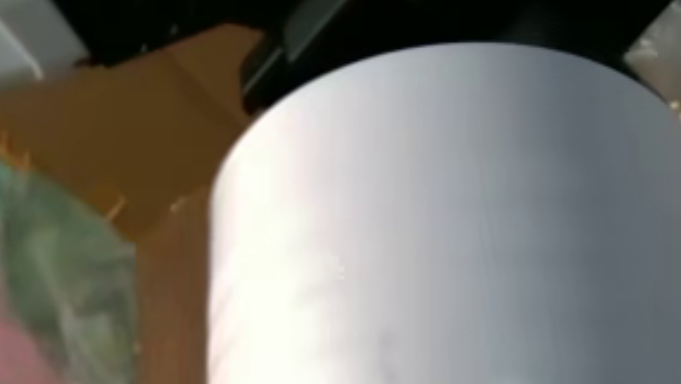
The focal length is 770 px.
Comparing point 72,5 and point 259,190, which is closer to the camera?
point 259,190

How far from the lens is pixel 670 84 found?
0.600 metres

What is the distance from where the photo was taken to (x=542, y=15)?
0.514ft

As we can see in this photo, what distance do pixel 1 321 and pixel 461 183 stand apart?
1.131m

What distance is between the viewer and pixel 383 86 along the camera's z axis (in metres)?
0.090

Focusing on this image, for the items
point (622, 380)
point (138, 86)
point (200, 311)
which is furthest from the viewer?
point (138, 86)

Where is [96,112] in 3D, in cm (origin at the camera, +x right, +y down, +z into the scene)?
(-27.8, -9.1, 96.4)

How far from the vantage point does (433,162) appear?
0.275 feet

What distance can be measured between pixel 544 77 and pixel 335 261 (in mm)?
32

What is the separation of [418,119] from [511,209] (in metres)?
0.015

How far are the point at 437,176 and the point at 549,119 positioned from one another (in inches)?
0.59

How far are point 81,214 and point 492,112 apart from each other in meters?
1.010

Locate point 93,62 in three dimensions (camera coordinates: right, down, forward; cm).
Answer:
(-6.8, -3.6, 23.4)

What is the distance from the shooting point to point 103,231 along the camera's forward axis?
1.052 metres

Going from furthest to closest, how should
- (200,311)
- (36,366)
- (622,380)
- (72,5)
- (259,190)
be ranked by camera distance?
(36,366)
(200,311)
(72,5)
(259,190)
(622,380)

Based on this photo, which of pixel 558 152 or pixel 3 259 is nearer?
pixel 558 152

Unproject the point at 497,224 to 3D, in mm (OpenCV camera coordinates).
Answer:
(17, 3, 79)

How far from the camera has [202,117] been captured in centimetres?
98.4

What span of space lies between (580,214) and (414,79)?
2.5cm

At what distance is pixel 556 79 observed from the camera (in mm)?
88

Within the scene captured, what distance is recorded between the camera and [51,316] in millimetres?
1107

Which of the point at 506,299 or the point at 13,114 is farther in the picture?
the point at 13,114

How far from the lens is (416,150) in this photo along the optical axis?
8.5cm
